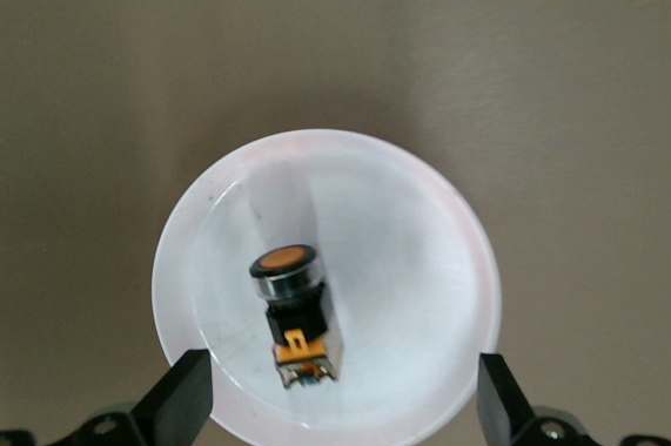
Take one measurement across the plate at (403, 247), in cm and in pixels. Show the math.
Actual size ≈ 18.5 cm
Edges: (223, 159), (433, 431)
Size in the image = √((433 − 223)² + (431 − 159)²) = 344 px
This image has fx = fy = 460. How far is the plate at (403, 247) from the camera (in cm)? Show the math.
Distance = focal length × actual size ÷ size in the image = 460 × 18.5 ÷ 344 = 24.7 cm
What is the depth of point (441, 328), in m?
0.252
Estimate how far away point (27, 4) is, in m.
0.244
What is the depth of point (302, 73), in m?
0.242
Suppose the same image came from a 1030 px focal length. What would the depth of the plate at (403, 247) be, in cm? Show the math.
Distance = focal length × actual size ÷ size in the image = 1030 × 18.5 ÷ 344 = 55.4 cm
